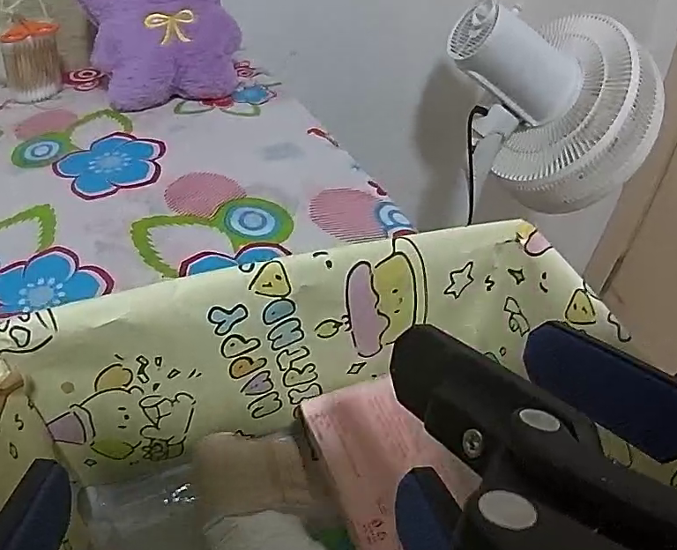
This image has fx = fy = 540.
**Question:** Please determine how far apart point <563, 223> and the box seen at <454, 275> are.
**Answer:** Close to 108.6 cm.

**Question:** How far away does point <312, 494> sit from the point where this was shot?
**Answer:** Depth: 16.7 cm.

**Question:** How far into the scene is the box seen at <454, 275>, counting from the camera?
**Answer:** The depth is 18.9 cm.

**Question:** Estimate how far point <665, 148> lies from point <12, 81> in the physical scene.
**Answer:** About 114.9 cm apart.

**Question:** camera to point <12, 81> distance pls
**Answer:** 43.6 cm from the camera.

